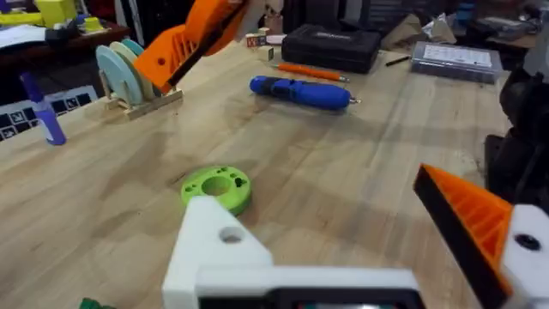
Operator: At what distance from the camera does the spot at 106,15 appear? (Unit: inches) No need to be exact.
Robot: 102 in
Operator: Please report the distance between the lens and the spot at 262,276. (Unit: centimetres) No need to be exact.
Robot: 12 cm
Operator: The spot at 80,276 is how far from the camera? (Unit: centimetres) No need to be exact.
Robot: 32 cm
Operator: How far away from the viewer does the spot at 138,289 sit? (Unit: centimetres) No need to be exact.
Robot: 30 cm
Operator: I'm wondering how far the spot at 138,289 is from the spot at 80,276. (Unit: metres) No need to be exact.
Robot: 0.07 m
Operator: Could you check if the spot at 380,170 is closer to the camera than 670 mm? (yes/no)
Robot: yes
